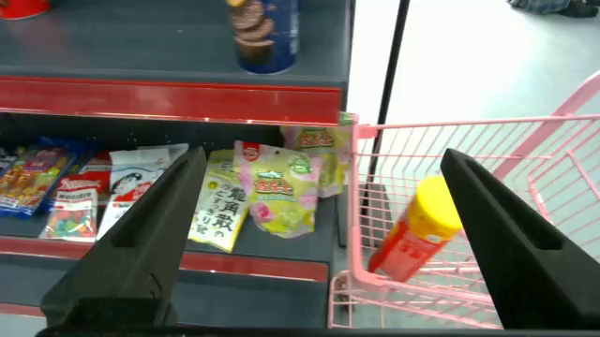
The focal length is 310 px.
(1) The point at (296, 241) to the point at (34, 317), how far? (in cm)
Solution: ~99.4 centimeters
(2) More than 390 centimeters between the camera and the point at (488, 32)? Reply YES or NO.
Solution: NO
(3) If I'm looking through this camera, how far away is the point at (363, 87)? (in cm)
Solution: ~196.3 centimeters
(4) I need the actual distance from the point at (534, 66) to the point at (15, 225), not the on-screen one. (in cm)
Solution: ~282.9 centimeters
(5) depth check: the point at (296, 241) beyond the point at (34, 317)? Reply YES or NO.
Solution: NO
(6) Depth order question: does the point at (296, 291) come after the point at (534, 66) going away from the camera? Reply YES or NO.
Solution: NO
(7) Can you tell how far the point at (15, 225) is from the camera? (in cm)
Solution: ~69.4 centimeters
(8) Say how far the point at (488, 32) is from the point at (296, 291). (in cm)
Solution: ~258.7 centimeters
